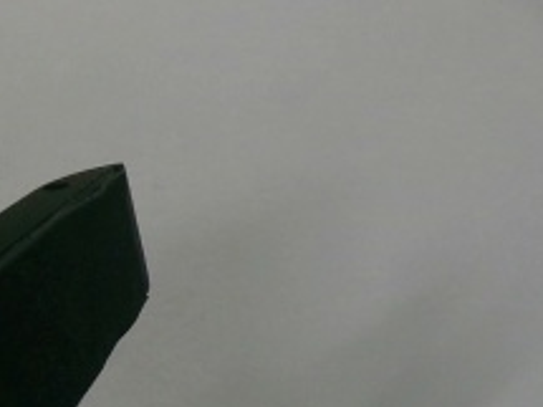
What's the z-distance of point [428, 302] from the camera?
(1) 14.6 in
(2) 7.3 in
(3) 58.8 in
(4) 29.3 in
(2) 7.3 in
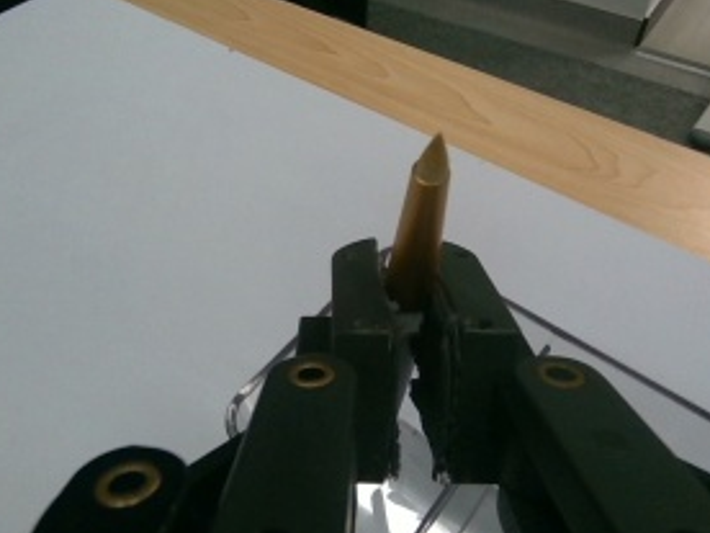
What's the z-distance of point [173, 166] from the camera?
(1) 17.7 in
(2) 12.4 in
(2) 12.4 in
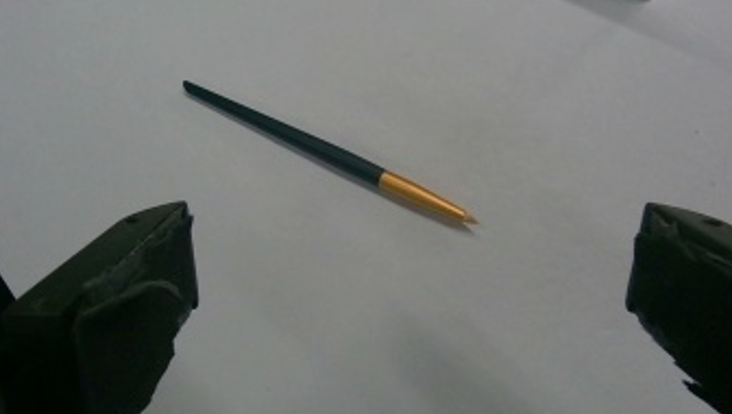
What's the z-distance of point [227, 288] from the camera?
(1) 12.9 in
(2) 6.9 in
(2) 6.9 in
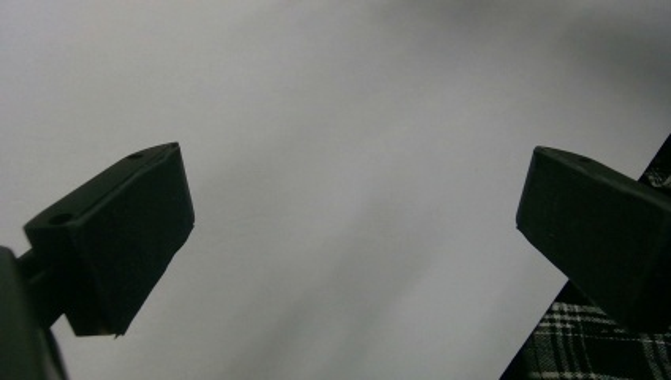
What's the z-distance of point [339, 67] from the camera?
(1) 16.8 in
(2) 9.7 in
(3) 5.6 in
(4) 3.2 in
(2) 9.7 in
